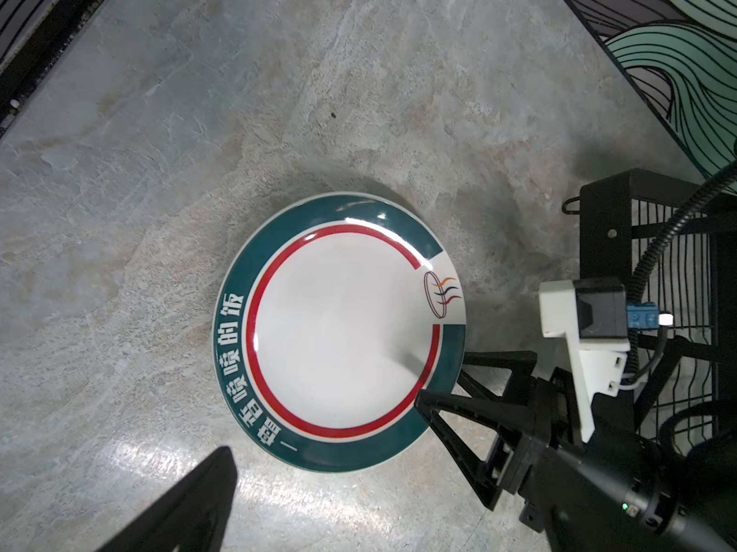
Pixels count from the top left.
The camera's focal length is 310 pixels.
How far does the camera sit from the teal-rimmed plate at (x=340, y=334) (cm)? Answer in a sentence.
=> The teal-rimmed plate at (x=340, y=334) lies at roughly 25.6 cm from the camera.
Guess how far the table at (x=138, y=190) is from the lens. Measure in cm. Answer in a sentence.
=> The range from the camera to the table at (x=138, y=190) is 21.6 cm.
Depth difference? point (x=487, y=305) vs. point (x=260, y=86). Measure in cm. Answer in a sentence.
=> The offset in depth of point (x=487, y=305) relative to point (x=260, y=86) is 6.3 cm.
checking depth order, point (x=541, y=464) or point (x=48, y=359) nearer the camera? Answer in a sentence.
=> Of point (x=541, y=464) and point (x=48, y=359), nearest the camera position is point (x=541, y=464).
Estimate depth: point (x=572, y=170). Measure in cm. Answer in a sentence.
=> Relative to the camera, point (x=572, y=170) sits at a depth of 35.4 cm.
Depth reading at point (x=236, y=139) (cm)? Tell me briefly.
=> Looking through the camera, point (x=236, y=139) is about 23.7 cm away.
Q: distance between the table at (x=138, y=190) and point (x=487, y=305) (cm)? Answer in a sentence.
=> A string stretched from the table at (x=138, y=190) to point (x=487, y=305) would measure 29.9 cm.
